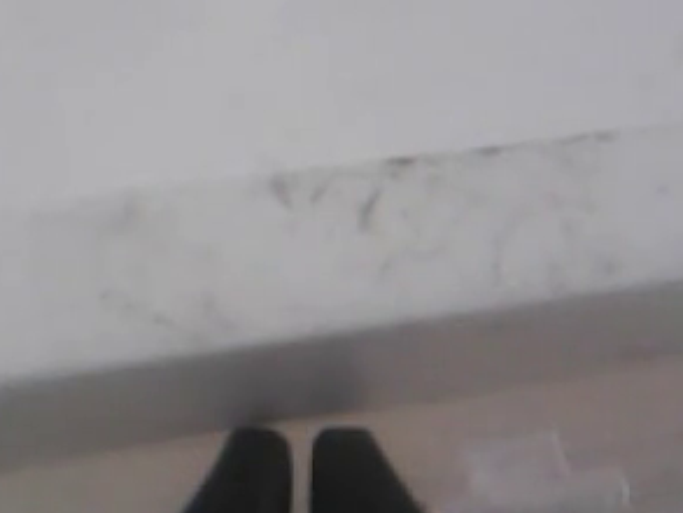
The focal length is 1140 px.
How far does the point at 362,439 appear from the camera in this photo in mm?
111

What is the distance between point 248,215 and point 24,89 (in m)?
0.029

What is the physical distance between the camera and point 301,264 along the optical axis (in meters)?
0.111

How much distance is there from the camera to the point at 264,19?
0.129m

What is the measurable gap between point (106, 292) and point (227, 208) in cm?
1.5

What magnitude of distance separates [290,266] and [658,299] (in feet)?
0.126

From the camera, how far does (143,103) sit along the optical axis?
12.1 cm

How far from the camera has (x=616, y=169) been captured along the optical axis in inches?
4.78

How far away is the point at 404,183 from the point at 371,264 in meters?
0.010

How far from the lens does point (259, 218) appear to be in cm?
11.3

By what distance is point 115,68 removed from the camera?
12.3 cm

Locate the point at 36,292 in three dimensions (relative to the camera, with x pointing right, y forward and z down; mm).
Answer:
(-28, 106, 3)

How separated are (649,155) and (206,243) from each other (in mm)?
48

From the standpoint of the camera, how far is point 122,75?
0.403 feet

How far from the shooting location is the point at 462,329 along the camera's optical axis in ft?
0.373

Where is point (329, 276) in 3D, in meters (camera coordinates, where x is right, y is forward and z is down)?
(-0.001, 0.110, 0.002)

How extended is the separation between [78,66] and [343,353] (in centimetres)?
4.3

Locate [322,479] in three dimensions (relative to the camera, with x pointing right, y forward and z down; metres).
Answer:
(-0.002, 0.103, 0.020)
